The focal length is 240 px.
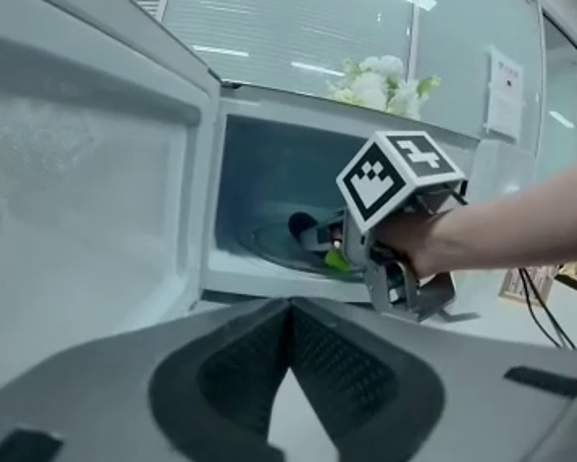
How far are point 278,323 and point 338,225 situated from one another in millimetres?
173

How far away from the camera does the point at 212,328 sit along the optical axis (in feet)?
0.271

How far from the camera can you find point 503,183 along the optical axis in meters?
0.251

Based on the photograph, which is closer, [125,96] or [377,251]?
[125,96]

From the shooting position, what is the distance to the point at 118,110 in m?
0.099

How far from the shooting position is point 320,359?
93 millimetres

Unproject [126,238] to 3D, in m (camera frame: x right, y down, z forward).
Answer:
(-0.101, 0.008, 0.139)

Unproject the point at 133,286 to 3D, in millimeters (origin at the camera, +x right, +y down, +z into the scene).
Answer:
(-108, 43, 156)

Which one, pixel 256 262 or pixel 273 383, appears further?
pixel 256 262

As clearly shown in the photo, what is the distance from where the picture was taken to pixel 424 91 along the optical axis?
0.982 ft

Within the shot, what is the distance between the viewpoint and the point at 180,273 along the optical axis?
22.4 centimetres

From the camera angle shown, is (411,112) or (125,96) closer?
(125,96)

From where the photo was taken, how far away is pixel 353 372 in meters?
0.078

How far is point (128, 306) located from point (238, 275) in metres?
0.144

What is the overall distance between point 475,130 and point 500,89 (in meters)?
0.322

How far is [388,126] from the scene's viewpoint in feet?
0.801

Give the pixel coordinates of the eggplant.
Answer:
[335,259]

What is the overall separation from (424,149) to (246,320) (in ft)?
0.660
